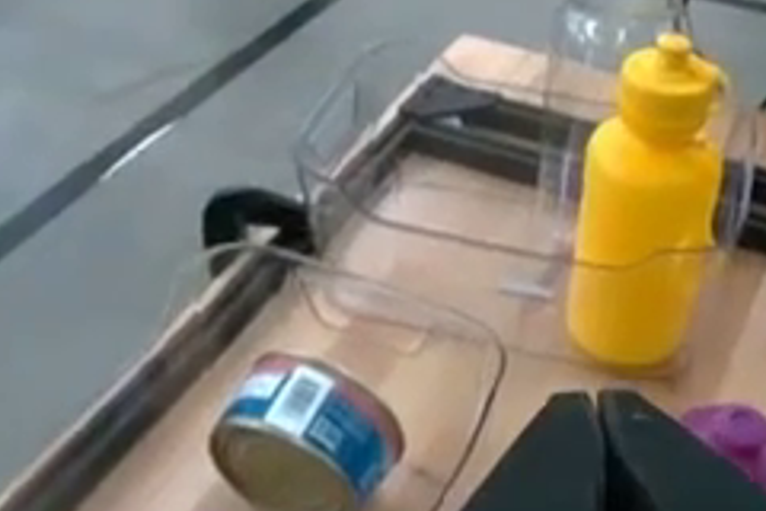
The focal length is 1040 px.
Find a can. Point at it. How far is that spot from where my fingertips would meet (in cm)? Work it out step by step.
Where the fingertips would meet: pixel (599, 429), depth ≈ 11.0 cm
Can: pixel (307, 432), depth ≈ 45.5 cm
Ahead = object depth - fingertip depth = 45.5 - 11.0 = 34.5 cm
Right of the fingertips ≈ -9.6 cm
Down from the fingertips ≈ 6.2 cm
Straight-line distance = √(ahead² + right² + down²) = √(34.5² + (-9.6)² + 6.2²) = 36.3 cm
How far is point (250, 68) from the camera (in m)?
2.540
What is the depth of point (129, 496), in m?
0.521
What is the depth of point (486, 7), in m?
2.839
